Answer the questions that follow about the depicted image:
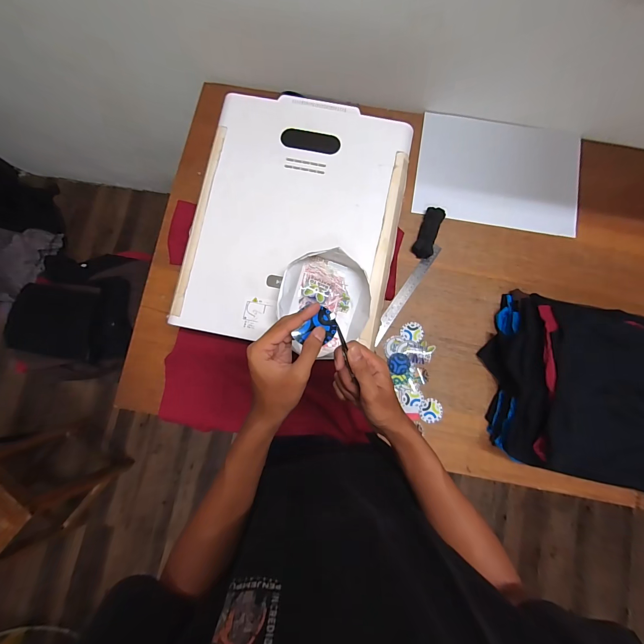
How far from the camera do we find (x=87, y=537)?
1.400 metres

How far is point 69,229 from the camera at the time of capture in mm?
1679

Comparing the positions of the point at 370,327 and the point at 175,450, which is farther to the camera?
the point at 175,450

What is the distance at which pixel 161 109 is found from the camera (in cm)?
146.1

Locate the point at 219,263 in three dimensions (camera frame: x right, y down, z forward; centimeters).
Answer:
(-20.3, -11.5, 60.4)

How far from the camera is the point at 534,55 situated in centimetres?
73.6

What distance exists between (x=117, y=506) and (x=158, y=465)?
0.860 feet

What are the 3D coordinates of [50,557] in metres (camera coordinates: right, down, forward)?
(-1.228, 1.066, 1.377)

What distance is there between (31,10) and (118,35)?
0.263m

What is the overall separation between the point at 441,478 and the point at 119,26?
6.141ft

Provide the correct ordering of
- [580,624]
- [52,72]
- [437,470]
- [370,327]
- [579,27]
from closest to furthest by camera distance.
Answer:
[580,624], [437,470], [370,327], [579,27], [52,72]

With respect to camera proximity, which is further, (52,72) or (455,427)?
(52,72)

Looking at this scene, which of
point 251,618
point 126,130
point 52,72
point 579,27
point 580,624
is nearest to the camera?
point 251,618

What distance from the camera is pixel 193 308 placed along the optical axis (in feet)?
1.941

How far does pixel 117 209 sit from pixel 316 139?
156.2 centimetres

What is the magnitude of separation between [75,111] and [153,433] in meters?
1.515

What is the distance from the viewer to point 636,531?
4.640ft

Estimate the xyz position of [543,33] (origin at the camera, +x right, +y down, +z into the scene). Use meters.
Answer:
(0.509, -0.663, 0.699)

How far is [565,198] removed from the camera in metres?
0.800

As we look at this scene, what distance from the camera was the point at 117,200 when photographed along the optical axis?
169.1 cm

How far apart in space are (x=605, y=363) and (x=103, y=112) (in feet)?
6.664

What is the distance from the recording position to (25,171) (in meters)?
1.789
